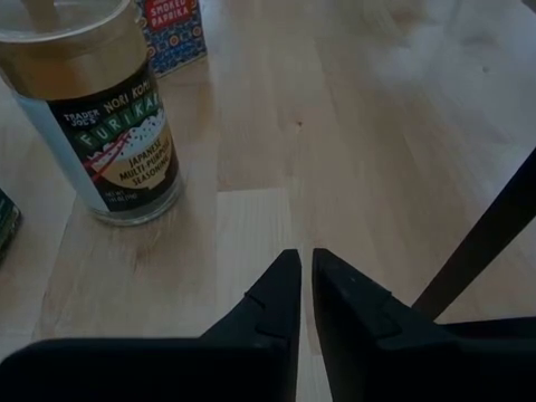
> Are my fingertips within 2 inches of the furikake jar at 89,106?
No.
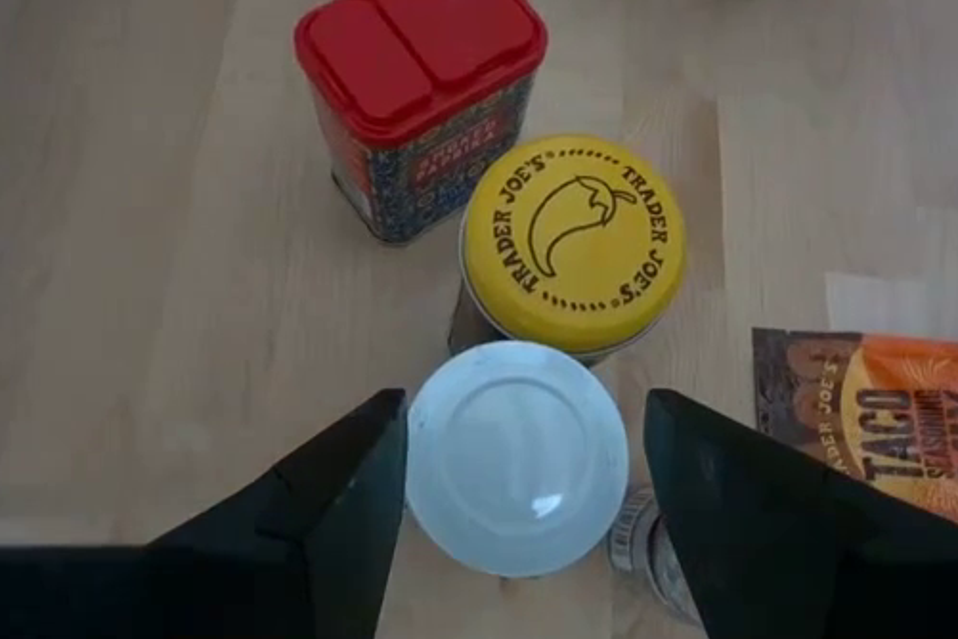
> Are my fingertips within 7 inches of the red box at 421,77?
Yes.
